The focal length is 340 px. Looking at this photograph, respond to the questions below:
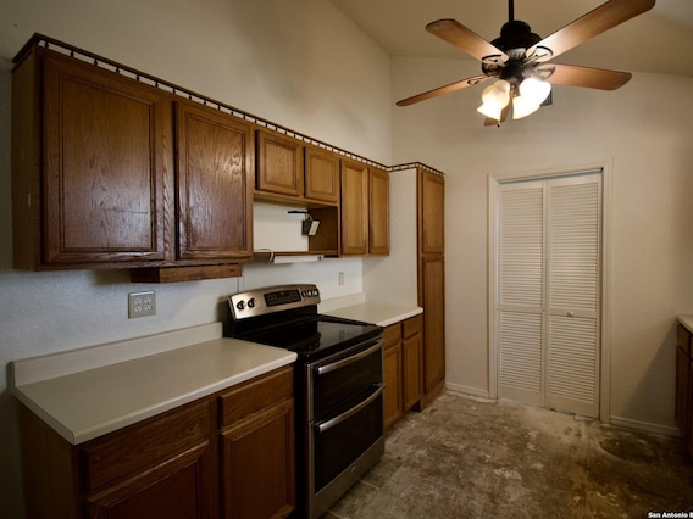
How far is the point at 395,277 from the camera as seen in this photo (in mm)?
3014

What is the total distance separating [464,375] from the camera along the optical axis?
3206 mm

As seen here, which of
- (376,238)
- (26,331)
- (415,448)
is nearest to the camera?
(26,331)

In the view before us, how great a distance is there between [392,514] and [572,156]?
2.82m

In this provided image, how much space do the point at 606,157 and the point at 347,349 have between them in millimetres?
2438

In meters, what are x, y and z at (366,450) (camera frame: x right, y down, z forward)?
(0.13, 1.15, 2.06)

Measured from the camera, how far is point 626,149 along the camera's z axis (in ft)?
8.07

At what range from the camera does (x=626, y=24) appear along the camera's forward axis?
1888mm

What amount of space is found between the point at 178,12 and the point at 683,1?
253 centimetres

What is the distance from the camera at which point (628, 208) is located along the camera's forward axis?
2.46 meters

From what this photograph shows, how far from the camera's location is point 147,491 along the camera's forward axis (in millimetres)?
1165

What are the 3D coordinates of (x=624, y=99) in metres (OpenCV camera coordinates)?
(2.07, -1.19, 2.45)

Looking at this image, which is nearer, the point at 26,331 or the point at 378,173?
the point at 26,331

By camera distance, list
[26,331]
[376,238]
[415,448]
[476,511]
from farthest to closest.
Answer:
1. [376,238]
2. [415,448]
3. [476,511]
4. [26,331]

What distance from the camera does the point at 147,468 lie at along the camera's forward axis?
46.0 inches

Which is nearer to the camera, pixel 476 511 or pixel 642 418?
pixel 476 511

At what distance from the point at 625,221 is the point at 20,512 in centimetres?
377

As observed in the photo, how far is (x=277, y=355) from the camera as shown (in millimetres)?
1663

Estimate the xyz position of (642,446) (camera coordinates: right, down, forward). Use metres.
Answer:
(2.05, 1.30, 2.28)

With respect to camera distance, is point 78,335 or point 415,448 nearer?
point 78,335

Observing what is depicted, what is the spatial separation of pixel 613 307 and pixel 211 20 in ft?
11.0

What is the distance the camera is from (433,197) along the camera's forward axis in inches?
121

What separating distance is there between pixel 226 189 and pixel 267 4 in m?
1.50
